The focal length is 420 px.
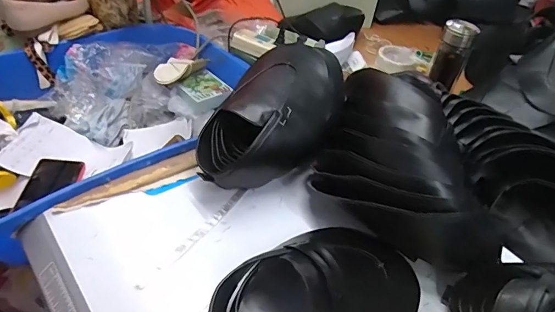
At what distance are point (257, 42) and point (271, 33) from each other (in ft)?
0.30

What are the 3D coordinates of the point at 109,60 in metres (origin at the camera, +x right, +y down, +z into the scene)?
(-0.374, -0.213, 0.940)

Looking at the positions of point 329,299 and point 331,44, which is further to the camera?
point 331,44

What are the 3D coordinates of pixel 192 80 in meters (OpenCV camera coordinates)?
(-0.189, -0.168, 0.940)

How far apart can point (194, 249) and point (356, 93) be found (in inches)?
13.92

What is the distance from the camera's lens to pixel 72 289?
0.49m

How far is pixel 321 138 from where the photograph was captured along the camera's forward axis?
24.90 inches

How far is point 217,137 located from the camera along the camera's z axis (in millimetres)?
605

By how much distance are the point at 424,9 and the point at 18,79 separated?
1.15 metres

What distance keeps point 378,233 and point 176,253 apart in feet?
0.87

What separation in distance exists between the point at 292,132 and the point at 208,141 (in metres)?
0.12

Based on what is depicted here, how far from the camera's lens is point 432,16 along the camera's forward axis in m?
1.36

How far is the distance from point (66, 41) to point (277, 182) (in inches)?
24.50

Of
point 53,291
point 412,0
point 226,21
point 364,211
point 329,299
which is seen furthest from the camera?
point 412,0

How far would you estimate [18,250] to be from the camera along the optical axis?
57.5 cm

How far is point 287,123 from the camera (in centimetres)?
58.8

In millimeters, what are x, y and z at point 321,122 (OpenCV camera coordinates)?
(64, -49, 614)

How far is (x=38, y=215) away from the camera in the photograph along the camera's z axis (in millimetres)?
555

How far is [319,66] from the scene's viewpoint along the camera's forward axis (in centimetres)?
64.2

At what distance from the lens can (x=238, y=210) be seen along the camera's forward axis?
599 mm

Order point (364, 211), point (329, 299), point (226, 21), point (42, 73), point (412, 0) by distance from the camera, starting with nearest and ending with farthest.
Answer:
point (329, 299)
point (364, 211)
point (42, 73)
point (226, 21)
point (412, 0)

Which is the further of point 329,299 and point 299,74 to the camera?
point 299,74

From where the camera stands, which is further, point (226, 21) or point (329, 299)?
point (226, 21)
